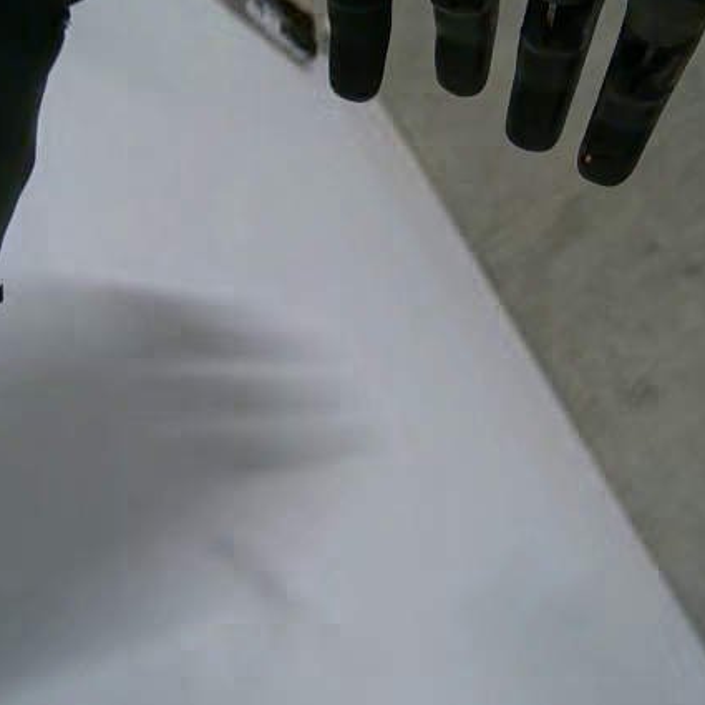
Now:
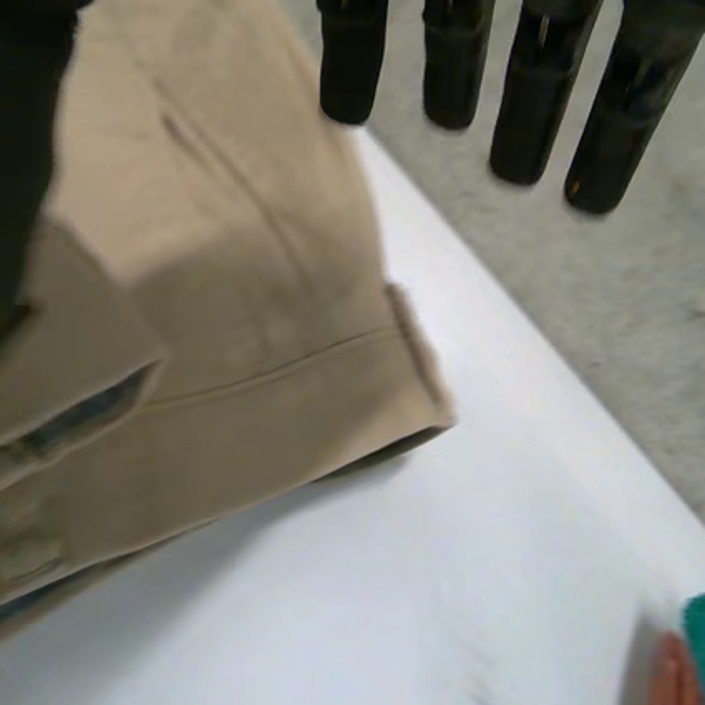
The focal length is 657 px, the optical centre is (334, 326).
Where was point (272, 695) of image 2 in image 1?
out of view
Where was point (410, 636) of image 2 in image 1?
out of view
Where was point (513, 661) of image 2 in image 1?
out of view
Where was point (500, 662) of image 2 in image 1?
out of view
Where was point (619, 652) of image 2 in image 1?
out of view
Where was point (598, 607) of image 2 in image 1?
out of view
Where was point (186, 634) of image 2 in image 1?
out of view
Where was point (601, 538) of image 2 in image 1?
out of view
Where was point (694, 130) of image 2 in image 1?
out of view
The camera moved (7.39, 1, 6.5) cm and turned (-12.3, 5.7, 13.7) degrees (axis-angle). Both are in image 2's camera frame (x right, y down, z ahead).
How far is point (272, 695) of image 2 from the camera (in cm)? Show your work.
Match in image 1: out of view, so can't triangulate
Depth by eye ≈ 18.0 cm
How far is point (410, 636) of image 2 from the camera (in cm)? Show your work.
Match in image 1: out of view, so can't triangulate
Depth by eye ≈ 22.9 cm
